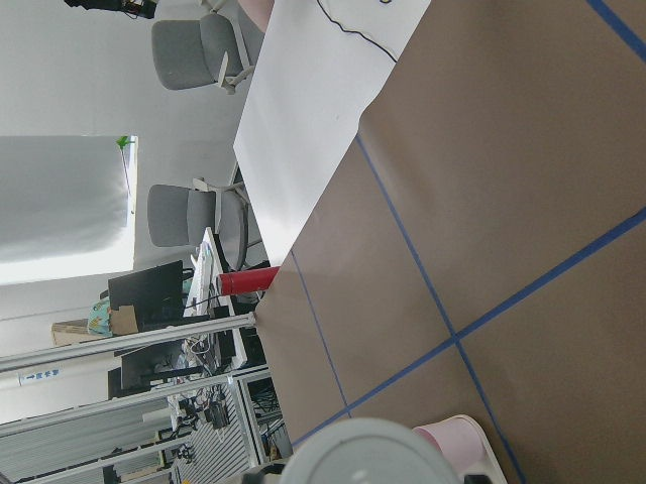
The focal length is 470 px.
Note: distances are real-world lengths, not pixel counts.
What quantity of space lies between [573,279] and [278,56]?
3.610 ft

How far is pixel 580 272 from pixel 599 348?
0.265 feet

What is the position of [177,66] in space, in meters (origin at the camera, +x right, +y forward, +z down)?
(-0.734, 2.328, -0.872)

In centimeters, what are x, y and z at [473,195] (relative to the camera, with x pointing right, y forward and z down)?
(19.9, 61.9, -6.0)

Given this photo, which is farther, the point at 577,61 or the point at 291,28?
the point at 291,28

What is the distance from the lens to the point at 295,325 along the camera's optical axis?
118.9cm

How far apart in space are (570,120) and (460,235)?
0.209 metres

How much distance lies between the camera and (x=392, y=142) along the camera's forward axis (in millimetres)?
760

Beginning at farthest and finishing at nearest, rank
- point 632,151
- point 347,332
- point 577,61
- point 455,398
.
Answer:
1. point 347,332
2. point 455,398
3. point 577,61
4. point 632,151

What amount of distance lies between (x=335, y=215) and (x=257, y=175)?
714 millimetres

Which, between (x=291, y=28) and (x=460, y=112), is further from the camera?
(x=291, y=28)

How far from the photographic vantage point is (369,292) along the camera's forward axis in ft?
2.839

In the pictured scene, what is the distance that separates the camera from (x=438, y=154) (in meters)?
0.669

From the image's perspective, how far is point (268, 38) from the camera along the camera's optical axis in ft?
4.579

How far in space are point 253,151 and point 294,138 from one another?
0.328 meters

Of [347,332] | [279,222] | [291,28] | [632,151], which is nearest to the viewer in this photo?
[632,151]

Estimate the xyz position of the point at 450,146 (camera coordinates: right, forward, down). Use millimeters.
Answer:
(175, 647, -130)

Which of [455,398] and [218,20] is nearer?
[455,398]

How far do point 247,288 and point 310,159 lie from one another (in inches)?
16.23

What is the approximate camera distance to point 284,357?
127.4 cm

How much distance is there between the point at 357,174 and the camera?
86.1cm

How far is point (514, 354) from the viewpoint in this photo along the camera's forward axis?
1.929ft

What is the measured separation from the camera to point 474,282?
2.081 feet
